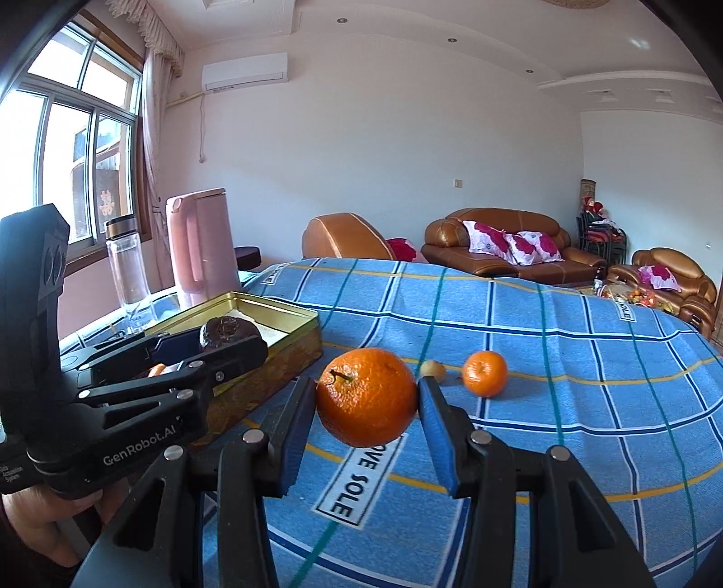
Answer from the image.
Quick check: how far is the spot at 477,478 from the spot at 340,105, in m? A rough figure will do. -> About 2.8 m.
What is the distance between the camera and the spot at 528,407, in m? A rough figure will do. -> Roughly 0.2 m.
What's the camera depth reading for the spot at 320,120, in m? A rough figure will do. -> I'd say 2.1 m.
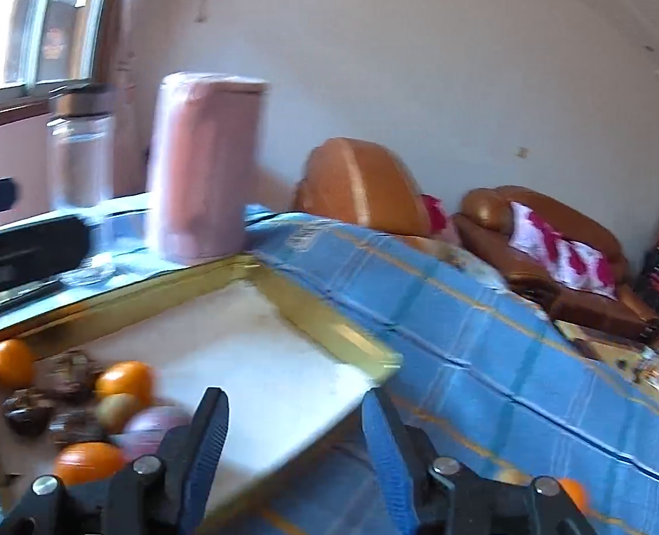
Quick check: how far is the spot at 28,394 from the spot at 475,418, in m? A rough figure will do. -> About 0.4 m.
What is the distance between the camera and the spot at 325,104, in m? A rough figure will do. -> Roughly 2.3 m.
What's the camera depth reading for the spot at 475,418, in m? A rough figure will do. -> I'd say 0.3 m.
